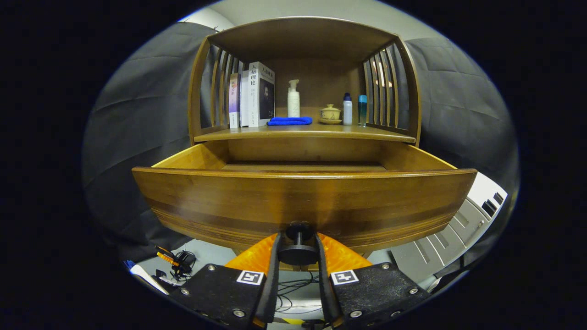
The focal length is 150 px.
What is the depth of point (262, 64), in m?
0.371
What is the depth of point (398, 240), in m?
0.152
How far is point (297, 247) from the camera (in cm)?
10.4
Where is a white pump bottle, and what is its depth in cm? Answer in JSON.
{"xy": [293, 99], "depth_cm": 46.8}
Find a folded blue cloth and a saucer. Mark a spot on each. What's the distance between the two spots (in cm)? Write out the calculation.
Folded blue cloth: pixel (290, 121), depth ~ 46.1 cm
Saucer: pixel (331, 122), depth ~ 48.2 cm
Gap in the image plane ~ 14.0 cm
Depth gap = 48.2 - 46.1 = 2.1 cm
Total distance = sqrt(gap in the image plane**2 + depth gap**2) = sqrt(14.0**2 + 2.1**2) = 14.2 cm
